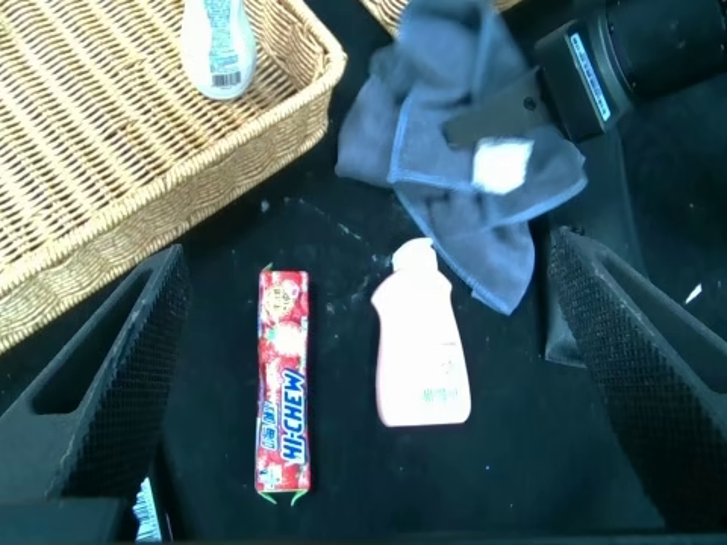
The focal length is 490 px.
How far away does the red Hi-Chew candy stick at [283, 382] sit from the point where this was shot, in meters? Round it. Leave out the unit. 0.28
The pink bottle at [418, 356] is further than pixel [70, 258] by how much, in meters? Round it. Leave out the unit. 0.05
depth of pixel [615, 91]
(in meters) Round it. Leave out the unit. 0.23
